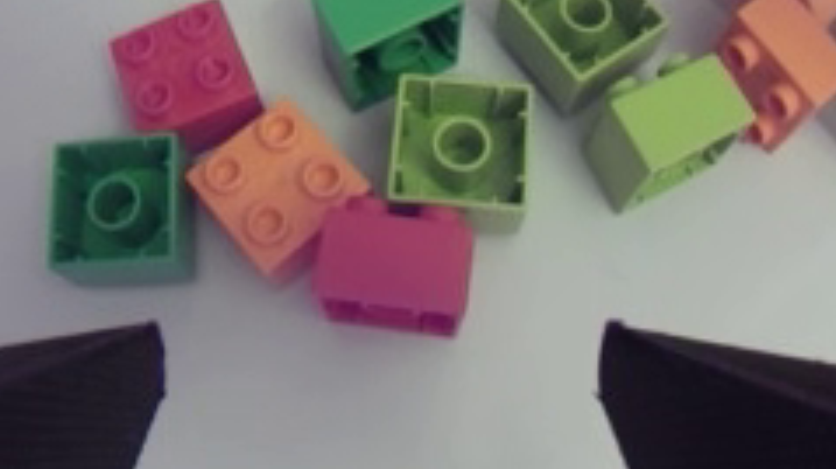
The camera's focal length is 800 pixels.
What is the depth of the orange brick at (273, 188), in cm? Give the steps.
Physical size ≈ 3.2 cm
Opposite edges: (225, 233), (328, 138)
Size in pixels = √((328 − 225)² + (233 − 138)²) = 140 px
Distance from the camera = focal length × physical size / size in pixels = 800 × 3.2 / 140 = 18.3 cm
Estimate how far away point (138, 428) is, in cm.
9.5
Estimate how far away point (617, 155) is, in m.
0.181
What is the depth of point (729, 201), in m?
0.196
